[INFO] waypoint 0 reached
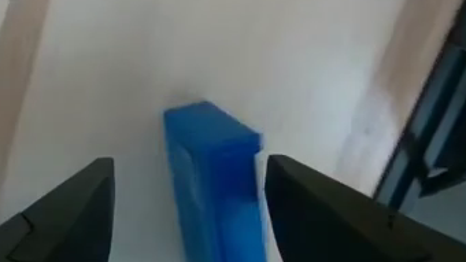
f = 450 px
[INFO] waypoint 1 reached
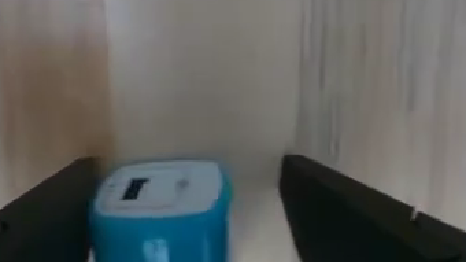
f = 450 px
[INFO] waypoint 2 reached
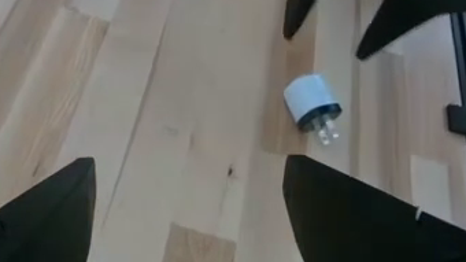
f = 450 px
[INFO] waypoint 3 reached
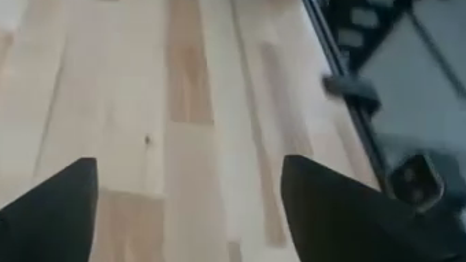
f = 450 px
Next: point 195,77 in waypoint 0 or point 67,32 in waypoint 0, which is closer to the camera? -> point 67,32 in waypoint 0
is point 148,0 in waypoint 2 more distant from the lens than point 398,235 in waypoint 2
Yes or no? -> yes
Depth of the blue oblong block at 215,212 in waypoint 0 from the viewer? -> approximately 109 millimeters
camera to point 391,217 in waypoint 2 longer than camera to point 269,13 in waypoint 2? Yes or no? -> no
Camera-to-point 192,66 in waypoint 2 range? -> approximately 363 millimeters
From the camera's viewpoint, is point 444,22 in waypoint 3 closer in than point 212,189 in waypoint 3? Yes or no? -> no
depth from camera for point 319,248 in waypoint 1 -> approximately 94 millimeters
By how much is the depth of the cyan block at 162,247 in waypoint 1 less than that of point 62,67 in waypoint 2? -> 243 millimeters
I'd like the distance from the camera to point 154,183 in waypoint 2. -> approximately 310 millimeters
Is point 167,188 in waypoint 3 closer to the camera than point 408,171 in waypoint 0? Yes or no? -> no
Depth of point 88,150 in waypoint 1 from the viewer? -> approximately 104 millimeters
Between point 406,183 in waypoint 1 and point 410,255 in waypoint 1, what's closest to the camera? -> point 410,255 in waypoint 1
